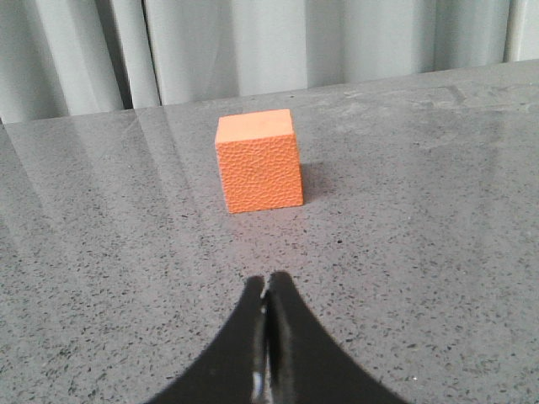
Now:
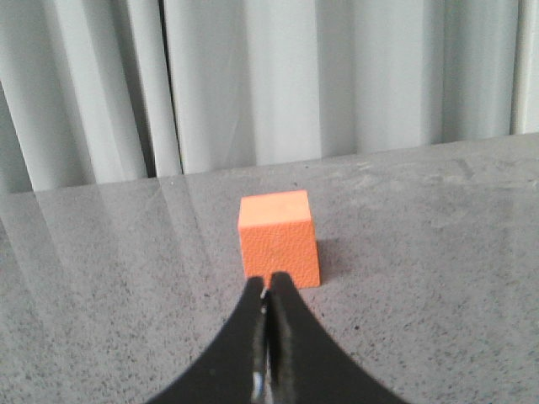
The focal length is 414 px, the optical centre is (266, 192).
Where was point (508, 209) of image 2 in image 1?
[499, 131]
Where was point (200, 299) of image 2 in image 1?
[177, 219]
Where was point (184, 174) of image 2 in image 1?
[163, 105]
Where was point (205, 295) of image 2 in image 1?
[183, 215]
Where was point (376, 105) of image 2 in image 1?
[366, 30]
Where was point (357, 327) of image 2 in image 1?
[340, 241]
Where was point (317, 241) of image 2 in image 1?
[301, 164]
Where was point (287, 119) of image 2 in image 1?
[271, 44]
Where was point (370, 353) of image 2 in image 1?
[353, 263]
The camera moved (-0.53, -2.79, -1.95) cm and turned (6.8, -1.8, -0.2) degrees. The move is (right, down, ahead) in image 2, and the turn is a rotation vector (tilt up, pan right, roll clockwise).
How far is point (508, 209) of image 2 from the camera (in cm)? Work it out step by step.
In image 1: (499, 131)
Lens distortion: small
Without the rotation = (499, 131) rotated by (-6.8, 1.8, 0.2) degrees = (514, 181)
Parallax in y = 181 - 209 = -28 px
Pixels from centre = 181 - 192 = -11 px
Depth = (focal length * move down - pixels from centre * move ahead) / parallax = (414 * (-2.79) - (-11) * (-1.95)) / (-28) = (-1155.06 - 21.45) / (-28) = -1176.51 / (-28) = 42.0 cm
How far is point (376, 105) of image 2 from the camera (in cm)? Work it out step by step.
In image 1: (366, 30)
Lens distortion: small
Without the rotation = (366, 30) rotated by (-6.8, 1.8, 0.2) degrees = (376, 84)
Parallax in y = 84 - 105 = -21 px
Pixels from centre = 84 - 192 = -108 px
Depth = (focal length * move down - pixels from centre * move ahead) / parallax = (414 * (-2.79) - (-108) * (-1.95)) / (-21) = (-1155.06 - 210.6) / (-21) = -1365.66 / (-21) = 65.0 cm
